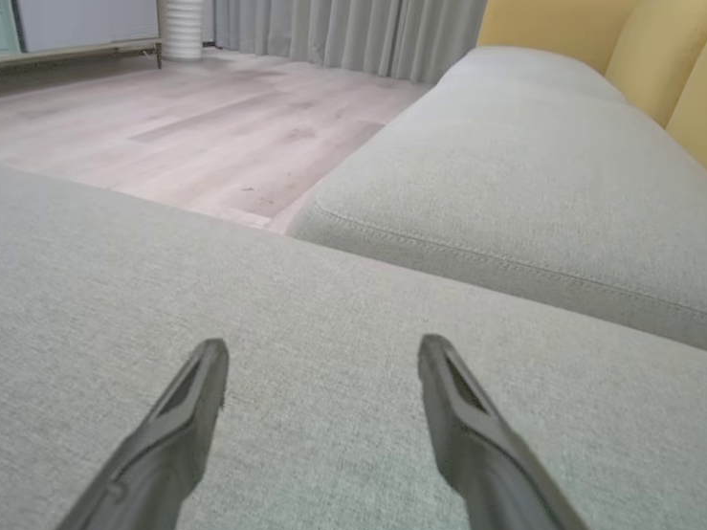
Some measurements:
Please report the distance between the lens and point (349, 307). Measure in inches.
about 10.1 inches
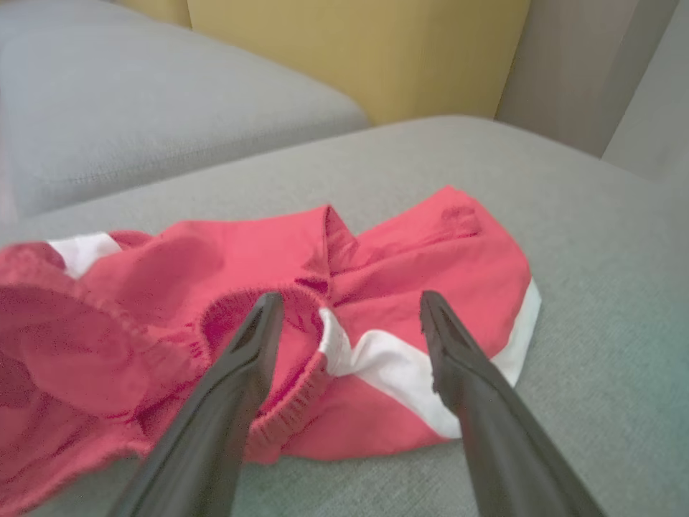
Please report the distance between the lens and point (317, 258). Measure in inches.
about 7.4 inches
